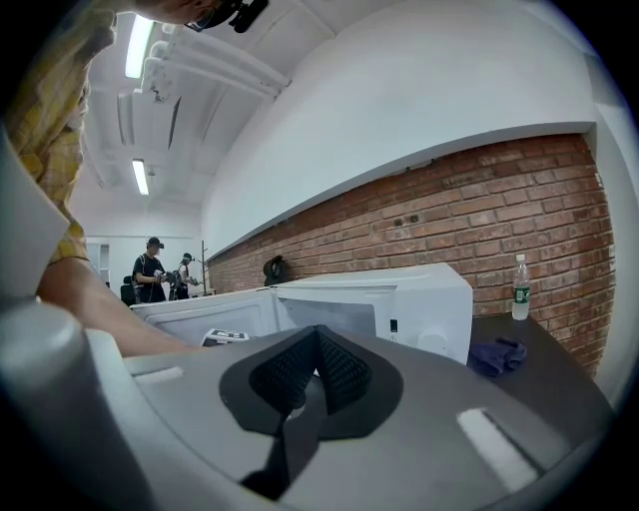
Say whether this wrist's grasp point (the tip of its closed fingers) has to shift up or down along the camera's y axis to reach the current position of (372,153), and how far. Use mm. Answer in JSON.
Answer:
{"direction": "up", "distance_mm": 504}

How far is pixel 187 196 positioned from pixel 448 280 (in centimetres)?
514.8

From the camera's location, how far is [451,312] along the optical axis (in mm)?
140

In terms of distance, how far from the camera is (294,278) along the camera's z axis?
3.795 ft

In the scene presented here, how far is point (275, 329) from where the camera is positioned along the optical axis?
0.404 m

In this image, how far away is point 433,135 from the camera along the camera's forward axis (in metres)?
0.414

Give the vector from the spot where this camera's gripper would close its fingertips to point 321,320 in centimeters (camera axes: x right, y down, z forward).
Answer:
(1.5, 22.0, 46.8)

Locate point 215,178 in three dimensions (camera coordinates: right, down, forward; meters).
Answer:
(-2.245, -1.604, 2.657)

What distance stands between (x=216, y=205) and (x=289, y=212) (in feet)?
7.416

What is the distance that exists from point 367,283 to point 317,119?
108.1 cm

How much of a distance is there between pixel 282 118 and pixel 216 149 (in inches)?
74.61

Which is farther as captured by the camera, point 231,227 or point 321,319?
point 231,227

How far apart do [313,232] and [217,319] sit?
2.599 feet

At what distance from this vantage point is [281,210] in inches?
40.54

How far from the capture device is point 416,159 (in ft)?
1.688

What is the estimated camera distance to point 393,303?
0.213 metres

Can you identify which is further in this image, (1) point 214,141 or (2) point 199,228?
(2) point 199,228

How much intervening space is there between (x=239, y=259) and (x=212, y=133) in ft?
6.818

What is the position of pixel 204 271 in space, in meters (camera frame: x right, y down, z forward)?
(-2.262, 0.374, 2.516)

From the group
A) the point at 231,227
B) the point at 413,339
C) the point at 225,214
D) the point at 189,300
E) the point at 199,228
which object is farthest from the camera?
the point at 199,228

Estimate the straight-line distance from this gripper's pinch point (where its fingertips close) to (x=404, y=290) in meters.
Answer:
0.153

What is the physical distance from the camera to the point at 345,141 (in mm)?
673

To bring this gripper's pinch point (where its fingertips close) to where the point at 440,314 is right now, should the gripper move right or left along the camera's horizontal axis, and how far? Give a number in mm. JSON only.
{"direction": "right", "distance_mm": 156}

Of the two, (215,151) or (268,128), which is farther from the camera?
(215,151)

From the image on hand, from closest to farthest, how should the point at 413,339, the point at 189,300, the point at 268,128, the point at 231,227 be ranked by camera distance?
the point at 413,339 < the point at 189,300 < the point at 268,128 < the point at 231,227

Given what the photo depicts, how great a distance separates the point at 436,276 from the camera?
0.209 metres

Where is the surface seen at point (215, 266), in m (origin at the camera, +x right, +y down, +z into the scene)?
(-2.365, 0.319, 3.001)
